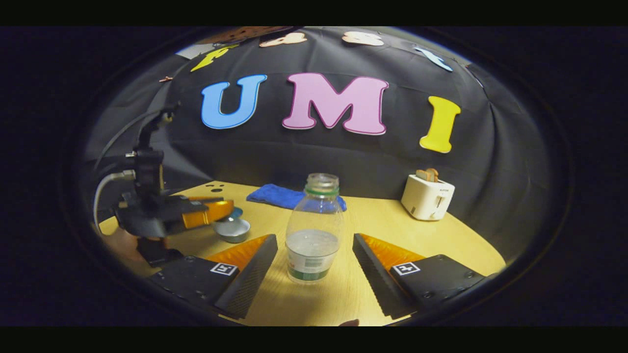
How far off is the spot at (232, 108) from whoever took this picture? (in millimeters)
486
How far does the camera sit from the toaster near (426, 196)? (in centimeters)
42.8
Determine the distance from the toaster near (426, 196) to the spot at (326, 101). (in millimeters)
549
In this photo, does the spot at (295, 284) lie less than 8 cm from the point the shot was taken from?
No.
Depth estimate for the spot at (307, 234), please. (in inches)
6.0
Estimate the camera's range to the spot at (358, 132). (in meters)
0.510
